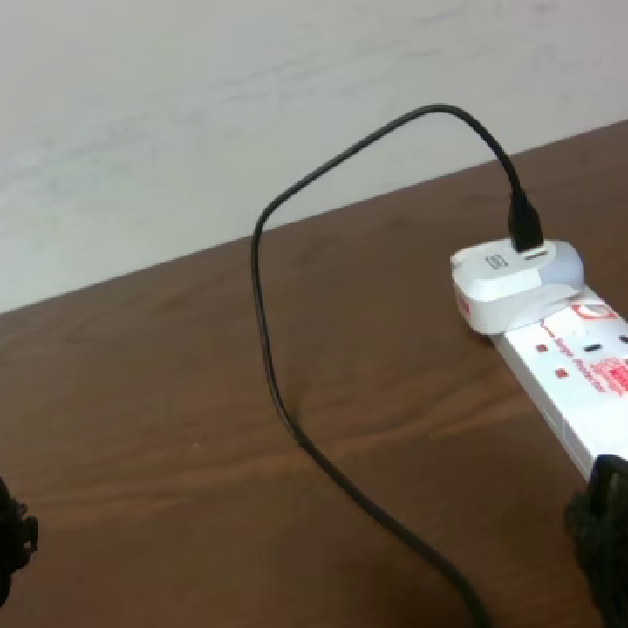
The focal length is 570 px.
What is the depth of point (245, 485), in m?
0.320
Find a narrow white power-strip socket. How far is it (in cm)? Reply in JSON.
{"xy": [625, 407], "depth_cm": 25.8}
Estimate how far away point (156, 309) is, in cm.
53.7
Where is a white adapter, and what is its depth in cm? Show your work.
Pixel: (511, 285)
Edge pixels: (458, 297), (581, 264)
Apparent size = √((581 - 458)² + (297 - 264)²) = 127 px
Physical size ≈ 7.0 cm
Distance = focal length · physical size / apparent size = 570 · 7.0 / 127 = 31.4 cm
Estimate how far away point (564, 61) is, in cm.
54.3
